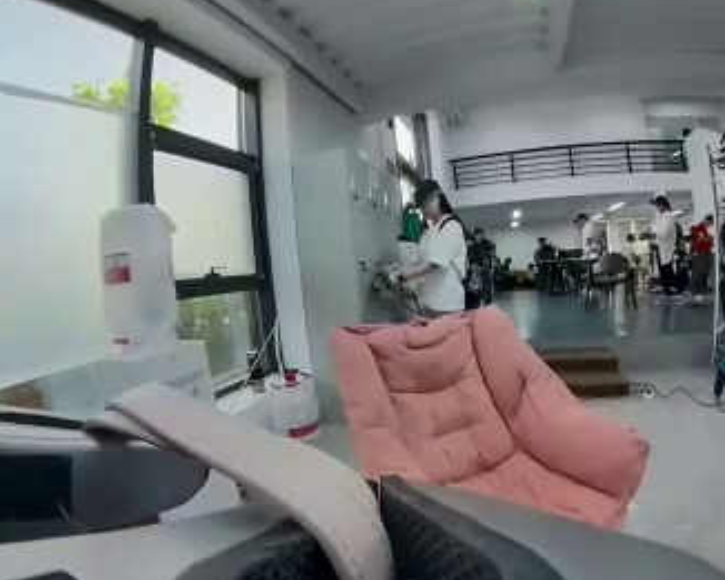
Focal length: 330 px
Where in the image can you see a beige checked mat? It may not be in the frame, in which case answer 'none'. none
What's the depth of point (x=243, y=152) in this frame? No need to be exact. approx. 2.2 m
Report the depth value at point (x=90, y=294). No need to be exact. approx. 1.4 m
